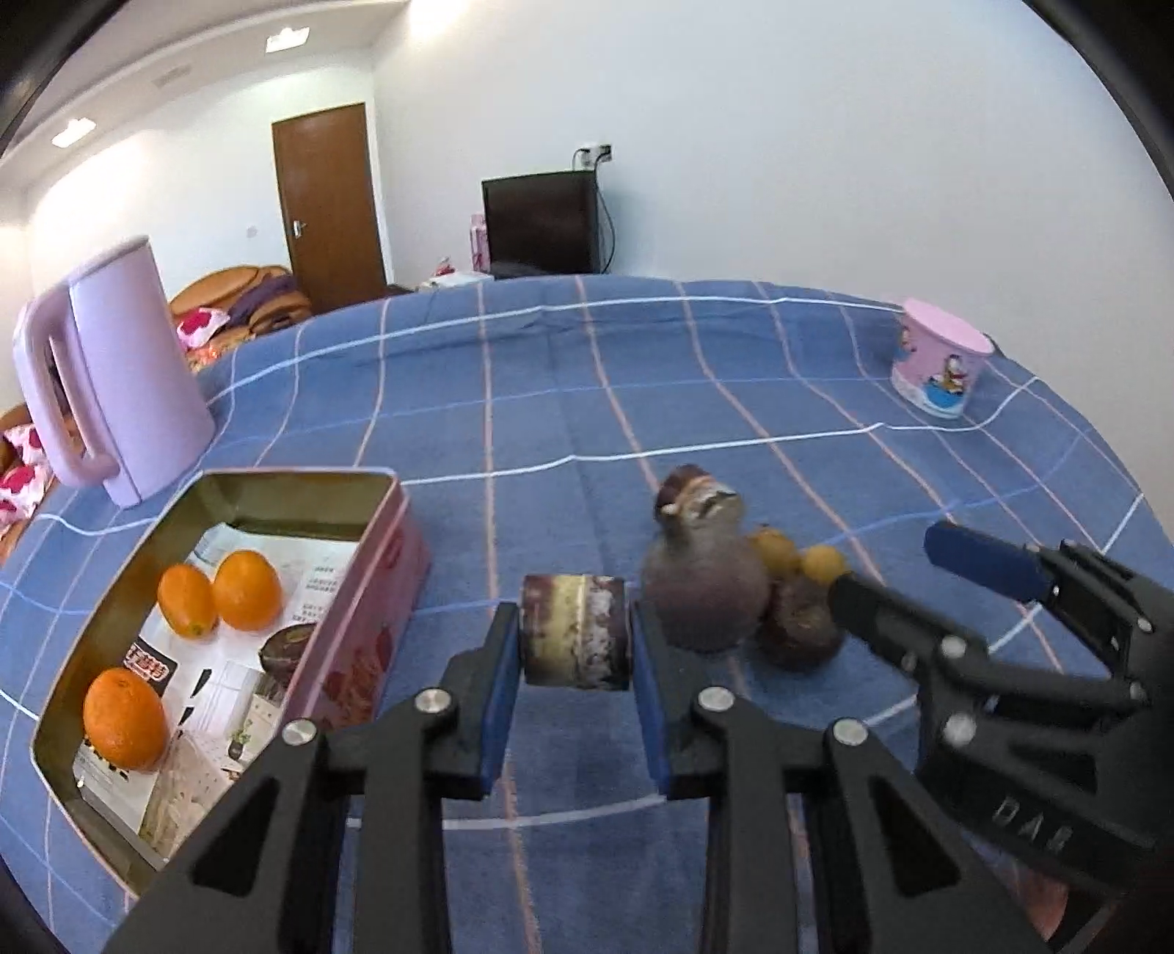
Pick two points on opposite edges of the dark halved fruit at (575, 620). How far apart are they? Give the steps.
True size ≈ 3.1 cm
Edge pixels: (575, 574), (575, 688)
Apparent size = 688 - 574 = 114 px
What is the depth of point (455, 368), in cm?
34.2
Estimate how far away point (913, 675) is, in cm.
8.2
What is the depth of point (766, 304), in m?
0.366
